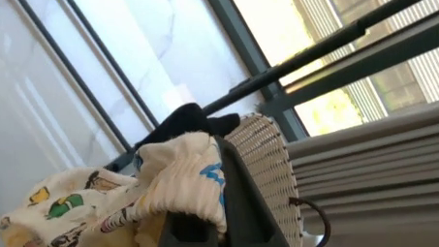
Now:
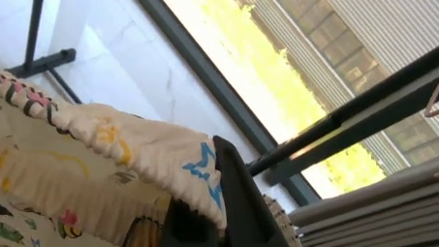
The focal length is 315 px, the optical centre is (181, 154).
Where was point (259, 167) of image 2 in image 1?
[250, 88]
